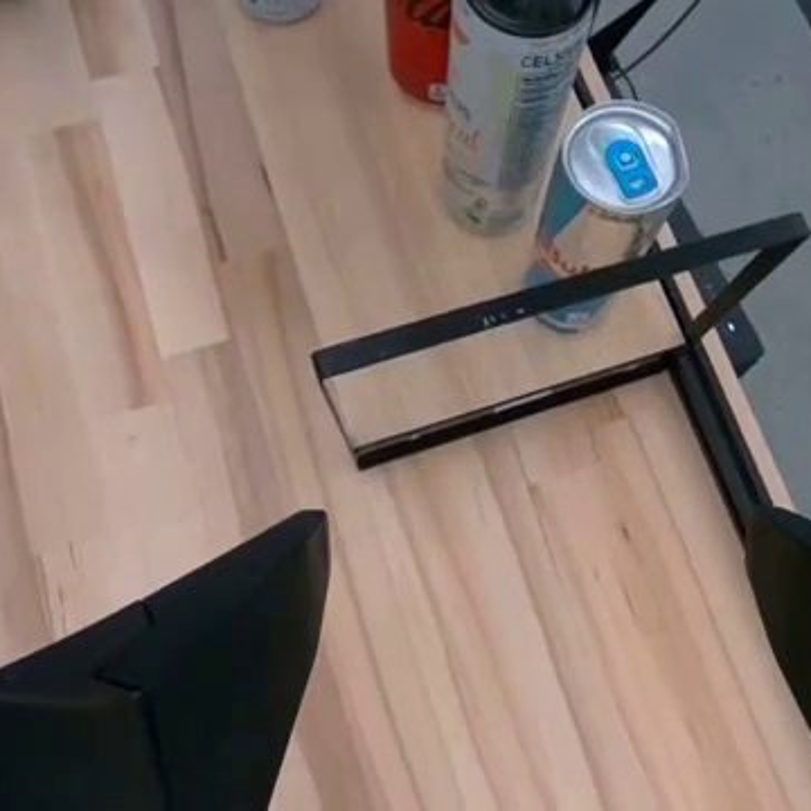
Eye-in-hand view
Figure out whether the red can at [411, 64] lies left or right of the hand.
Left.

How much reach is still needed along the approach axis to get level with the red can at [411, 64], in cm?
36.1 cm.

